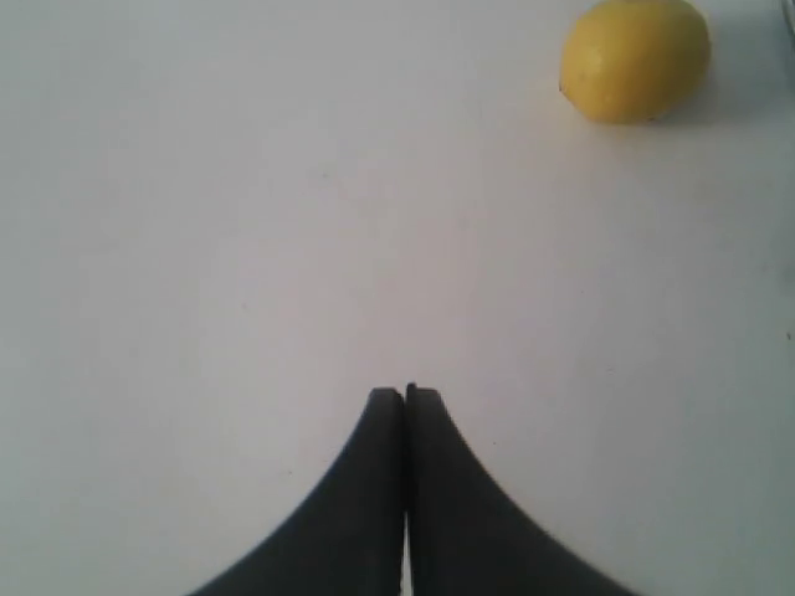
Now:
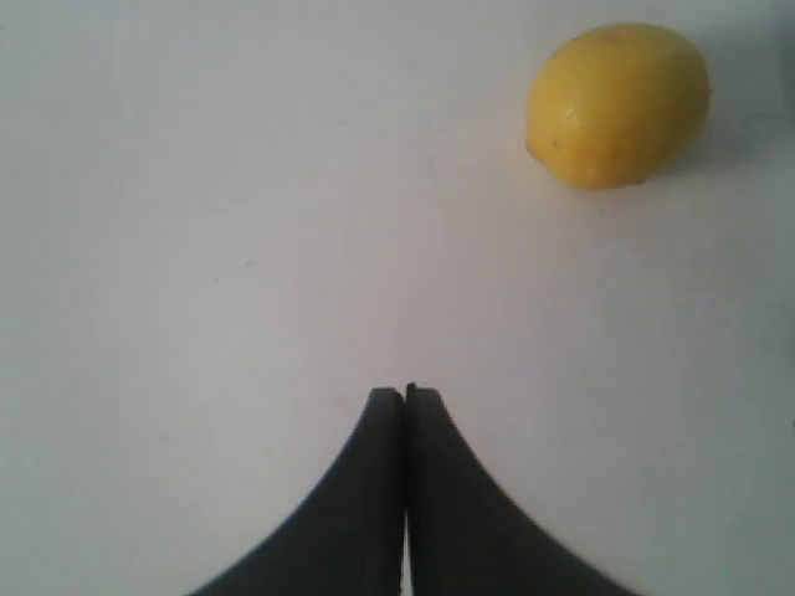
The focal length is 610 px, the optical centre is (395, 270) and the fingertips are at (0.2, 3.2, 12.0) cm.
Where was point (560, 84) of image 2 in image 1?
[587, 29]
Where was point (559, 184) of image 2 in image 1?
[587, 122]
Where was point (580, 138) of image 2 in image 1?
[601, 70]
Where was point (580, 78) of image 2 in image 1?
[603, 24]
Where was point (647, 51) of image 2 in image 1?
[658, 5]
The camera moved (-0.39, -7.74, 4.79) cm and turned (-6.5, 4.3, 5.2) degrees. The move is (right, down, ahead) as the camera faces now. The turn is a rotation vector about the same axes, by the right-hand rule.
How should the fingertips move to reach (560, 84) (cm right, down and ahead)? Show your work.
In image 1: (587, 29)
Lens distortion: small
With the camera's turn undone = (587, 29) rotated by (6.5, -4.3, -5.2) degrees = (520, -65)
Disparity in y = -65 - 84 = -149 px
Pixels from centre = -65 - 270 = -335 px
Depth = (focal length · move down - pixels from centre · move ahead) / disparity = (610 · (-7.74) - (-335) · 4.79) / (-149) = (-4721.4 - (-1604.65)) / (-149) = -3116.75 / (-149) = 20.9 cm
Right of the camera = (x - centre x) · depth / focal length = (560 - 395) · 20.9 / 610 = 5.7 cm
Down from the camera = (y - centre y) · depth / focal length = (84 - 270) · 20.9 / 610 = -6.4 cm
Offset = (right, down, depth) - fingertips = (5.7, -6.4, 20.9) - (0.2, 3.2, 12.0) = (5.5, -9.6, 8.9) cm
Between the fingers? no
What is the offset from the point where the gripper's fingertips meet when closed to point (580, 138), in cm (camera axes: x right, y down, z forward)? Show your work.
In image 1: (601, 70)
Lens distortion: small
With the camera's turn undone = (601, 70) rotated by (6.5, -4.3, -5.2) degrees = (537, -21)
Disparity in y = -21 - 138 = -159 px
Pixels from centre = -21 - 270 = -291 px
Depth = (focal length · move down - pixels from centre · move ahead) / disparity = (610 · (-7.74) - (-291) · 4.79) / (-159) = (-4721.4 - (-1393.89)) / (-159) = -3327.51 / (-159) = 20.9 cm
Right of the camera = (x - centre x) · depth / focal length = (580 - 395) · 20.9 / 610 = 6.3 cm
Down from the camera = (y - centre y) · depth / focal length = (138 - 270) · 20.9 / 610 = -4.5 cm
Offset = (right, down, depth) - fingertips = (6.3, -4.5, 20.9) - (0.2, 3.2, 12.0) = (6.1, -7.7, 8.9) cm
Between the fingers? no
